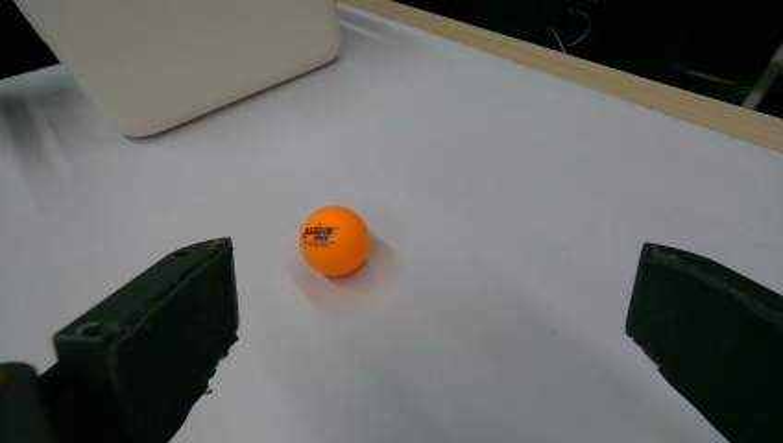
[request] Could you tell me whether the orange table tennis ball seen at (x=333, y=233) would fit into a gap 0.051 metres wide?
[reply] Yes
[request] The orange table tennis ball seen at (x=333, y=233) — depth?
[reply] 0.214 metres
